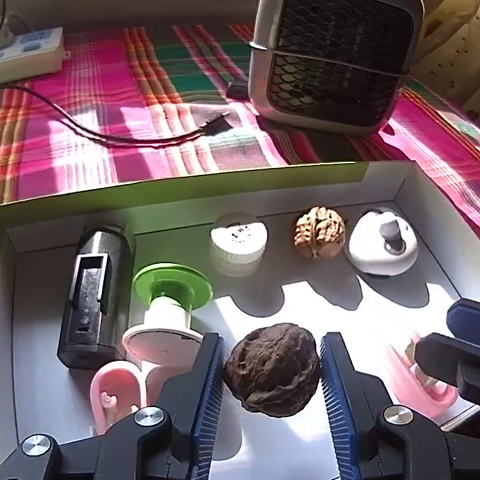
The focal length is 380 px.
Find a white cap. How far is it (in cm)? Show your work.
Position in the image: (239, 240)
Edges: (238, 221), (238, 277)
Span in the image = 277 − 221 = 56 px
Physical span ≈ 2.7 cm
Distance from the camera = focal length × physical span ÷ span in the image = 380 × 2.7 ÷ 56 = 18.3 cm
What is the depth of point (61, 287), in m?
0.16
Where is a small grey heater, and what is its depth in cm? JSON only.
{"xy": [332, 42], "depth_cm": 23.1}
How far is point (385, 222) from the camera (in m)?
0.19
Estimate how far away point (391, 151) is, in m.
0.29
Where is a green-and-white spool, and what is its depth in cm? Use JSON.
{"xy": [166, 307], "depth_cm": 13.9}
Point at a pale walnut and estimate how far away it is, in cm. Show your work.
Position in the image: (320, 232)
Edges: (294, 232), (345, 232)
Span in the image = 345 − 294 = 51 px
Physical span ≈ 2.6 cm
Distance from the camera = focal length × physical span ÷ span in the image = 380 × 2.6 ÷ 51 = 19.4 cm
